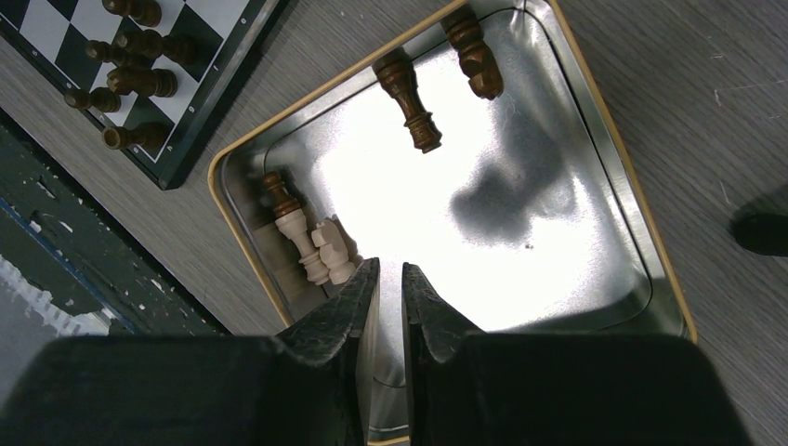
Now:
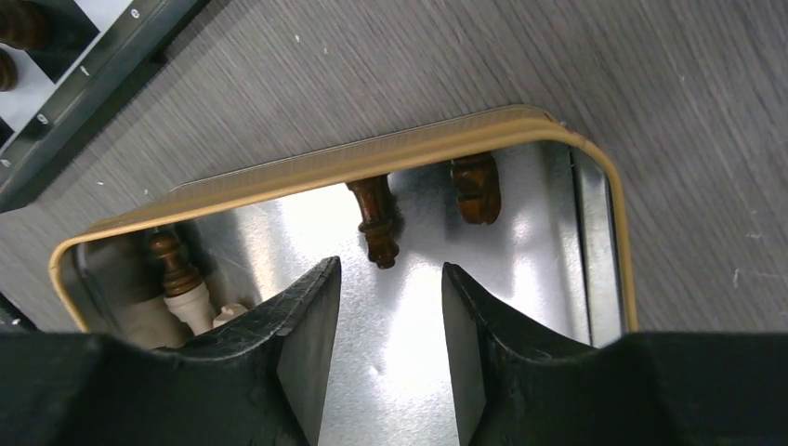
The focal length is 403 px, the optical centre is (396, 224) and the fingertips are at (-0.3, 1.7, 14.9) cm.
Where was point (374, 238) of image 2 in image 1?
[416, 128]
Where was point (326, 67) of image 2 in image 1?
[364, 27]
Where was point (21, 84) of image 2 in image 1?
[179, 89]
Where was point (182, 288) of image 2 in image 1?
[286, 210]
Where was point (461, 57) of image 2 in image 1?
out of view
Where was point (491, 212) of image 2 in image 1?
[495, 84]
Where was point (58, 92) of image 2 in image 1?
[199, 89]
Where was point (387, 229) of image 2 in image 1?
[423, 118]
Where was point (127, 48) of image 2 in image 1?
[239, 49]
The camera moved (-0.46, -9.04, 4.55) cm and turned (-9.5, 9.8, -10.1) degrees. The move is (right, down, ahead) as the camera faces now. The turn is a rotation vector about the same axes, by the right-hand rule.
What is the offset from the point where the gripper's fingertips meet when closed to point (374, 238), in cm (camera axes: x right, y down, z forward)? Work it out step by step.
In image 1: (416, 128)
Lens distortion: small
Corrected for the turn = (416, 128) rotated by (9.5, -9.8, 10.1) degrees = (370, 53)
Parallax in y = 53 - 238 = -185 px
Pixels from centre = 53 - 224 = -171 px
Depth = (focal length × move down - pixels from centre × move ahead) / parallax = (403 × (-9.04) - (-171) × 4.55) / (-185) = (-3643.12 - (-778.05)) / (-185) = -2865.07 / (-185) = 15.5 cm
Right of the camera = (x - centre x) × depth / focal length = (374 - 396) × 15.5 / 403 = -0.8 cm
Down from the camera = (y - centre y) × depth / focal length = (238 - 224) × 15.5 / 403 = 0.5 cm
Offset = (right, down, depth) - fingertips = (-0.8, 0.5, 15.5) - (-0.3, 1.7, 14.9) = (-0.5, -1.2, 0.6) cm
Between the fingers? maybe
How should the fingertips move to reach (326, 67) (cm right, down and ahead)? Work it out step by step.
In image 1: (364, 27)
Lens distortion: small
Corrected for the turn = (364, 27) rotated by (9.5, -9.8, 10.1) degrees = (333, -79)
Parallax in y = -79 - 67 = -146 px
Pixels from centre = -79 - 224 = -303 px
Depth = (focal length × move down - pixels from centre × move ahead) / parallax = (403 × (-9.04) - (-303) × 4.55) / (-146) = (-3643.12 - (-1378.65)) / (-146) = -2264.47 / (-146) = 15.5 cm
Right of the camera = (x - centre x) × depth / focal length = (326 - 396) × 15.5 / 403 = -2.7 cm
Down from the camera = (y - centre y) × depth / focal length = (67 - 224) × 15.5 / 403 = -6.0 cm
Offset = (right, down, depth) - fingertips = (-2.7, -6.0, 15.5) - (-0.3, 1.7, 14.9) = (-2.4, -7.7, 0.6) cm
Between the fingers? no
